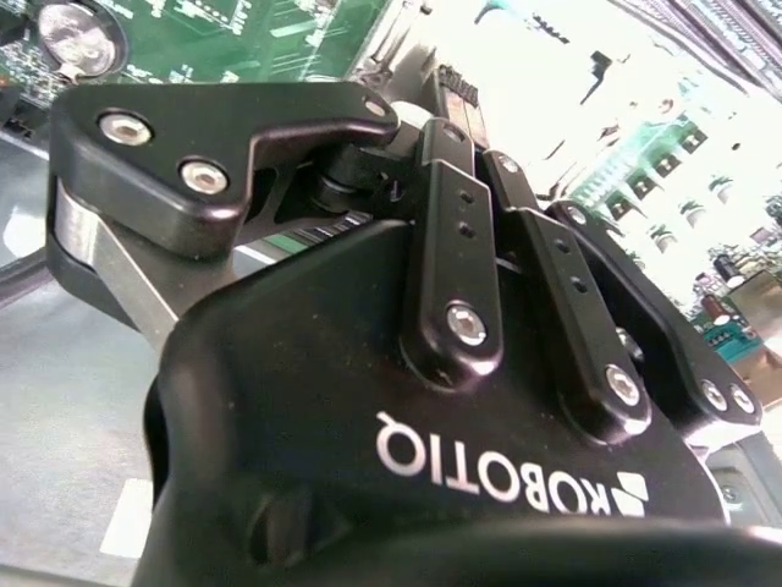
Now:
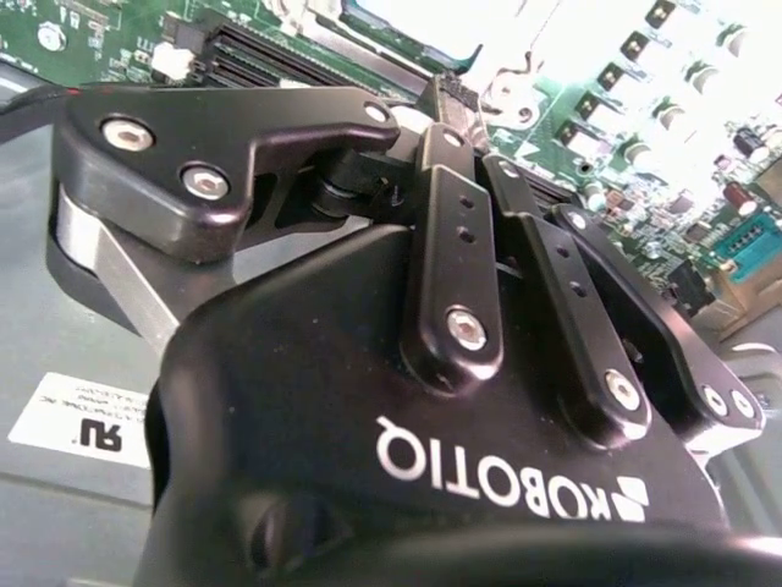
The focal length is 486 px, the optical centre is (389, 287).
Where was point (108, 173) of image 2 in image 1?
moved
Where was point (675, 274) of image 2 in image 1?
hidden
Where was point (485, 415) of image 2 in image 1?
on the gripper
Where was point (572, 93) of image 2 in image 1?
hidden
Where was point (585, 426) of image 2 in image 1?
on the gripper
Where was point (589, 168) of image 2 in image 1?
hidden
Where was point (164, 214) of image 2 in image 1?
moved
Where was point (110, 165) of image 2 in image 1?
moved
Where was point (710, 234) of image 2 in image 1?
hidden
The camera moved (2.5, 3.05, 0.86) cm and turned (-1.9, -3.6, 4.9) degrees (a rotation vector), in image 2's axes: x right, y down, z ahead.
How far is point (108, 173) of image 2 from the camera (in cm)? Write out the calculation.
Same point in image 1: it moved, so can't triangulate
Estimated depth ≈ 7.8 cm
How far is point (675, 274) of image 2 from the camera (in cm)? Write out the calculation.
Same point in image 1: hidden, so can't triangulate
Estimated depth ≈ 20.1 cm
